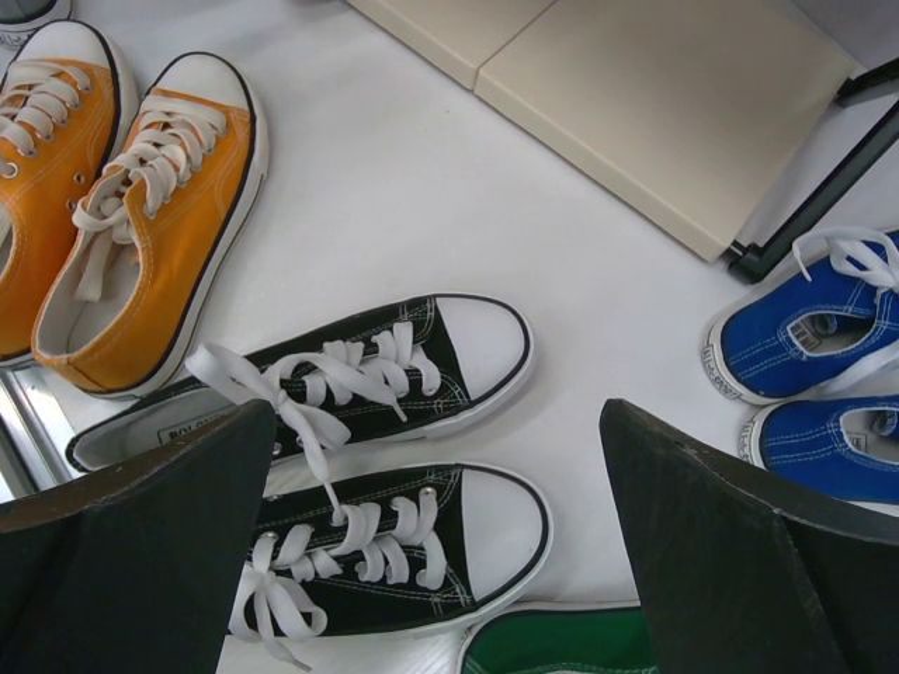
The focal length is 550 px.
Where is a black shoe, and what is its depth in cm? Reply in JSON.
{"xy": [429, 548], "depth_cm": 27.8}
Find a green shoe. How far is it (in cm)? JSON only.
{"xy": [535, 638], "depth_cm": 28.0}
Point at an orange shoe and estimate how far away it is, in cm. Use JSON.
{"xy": [166, 209], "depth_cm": 32.0}
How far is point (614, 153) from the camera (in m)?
0.406
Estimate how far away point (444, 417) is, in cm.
32.0
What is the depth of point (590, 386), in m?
0.372
